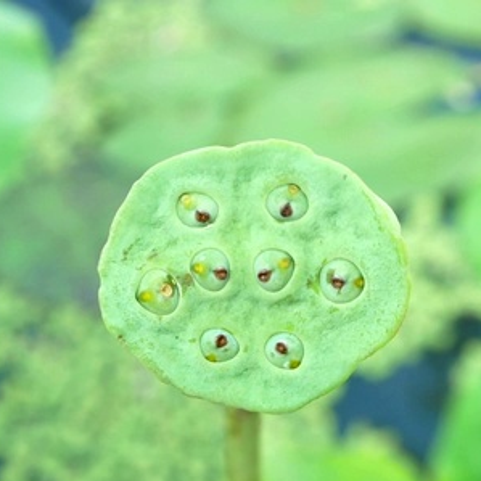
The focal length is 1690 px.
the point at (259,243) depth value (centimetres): 37.8
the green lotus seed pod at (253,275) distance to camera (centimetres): 37.8
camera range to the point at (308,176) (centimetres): 37.1
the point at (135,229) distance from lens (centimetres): 37.5
